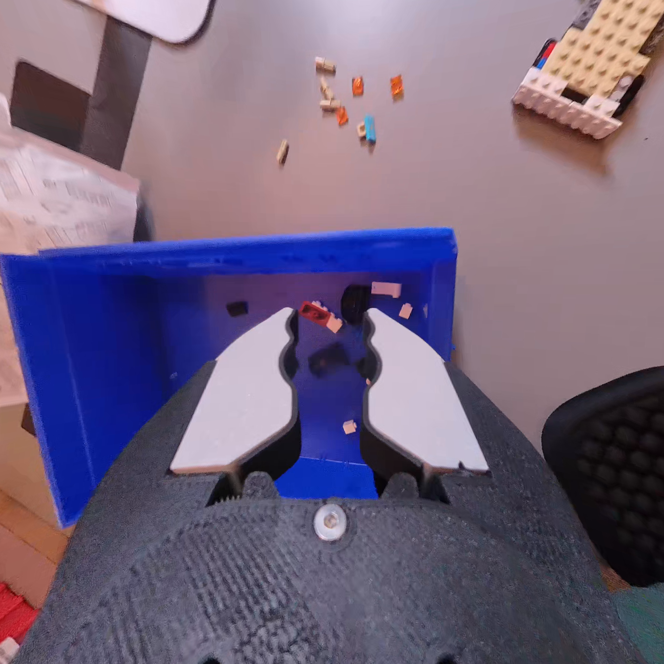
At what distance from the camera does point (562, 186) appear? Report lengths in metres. 0.197
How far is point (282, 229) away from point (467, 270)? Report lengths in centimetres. 15.8
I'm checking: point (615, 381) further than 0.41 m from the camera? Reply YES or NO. NO.
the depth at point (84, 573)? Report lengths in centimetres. 4.7
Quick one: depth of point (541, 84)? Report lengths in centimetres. 17.4
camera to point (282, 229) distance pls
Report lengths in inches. 9.6
